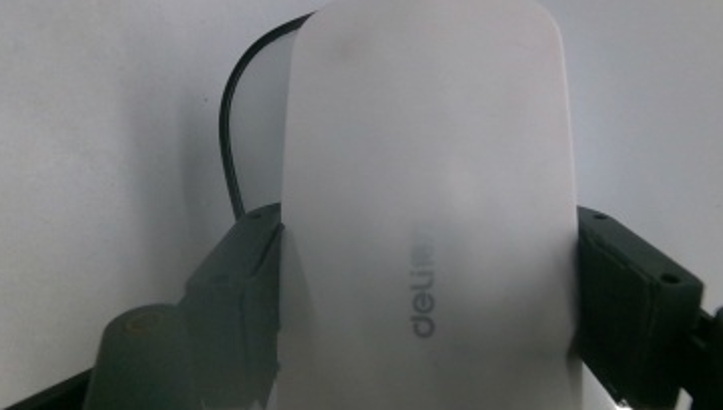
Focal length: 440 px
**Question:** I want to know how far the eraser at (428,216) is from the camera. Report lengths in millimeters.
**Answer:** Around 85 millimeters.

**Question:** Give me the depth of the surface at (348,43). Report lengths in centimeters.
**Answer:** 9.4 centimeters, roughly.

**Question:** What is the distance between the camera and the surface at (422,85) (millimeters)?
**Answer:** Looks like 91 millimeters.

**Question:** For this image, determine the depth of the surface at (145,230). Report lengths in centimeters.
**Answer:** Roughly 13.2 centimeters.

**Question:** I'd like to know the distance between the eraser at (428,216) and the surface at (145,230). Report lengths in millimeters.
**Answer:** It's about 91 millimeters.

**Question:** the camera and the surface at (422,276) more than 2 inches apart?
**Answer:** yes

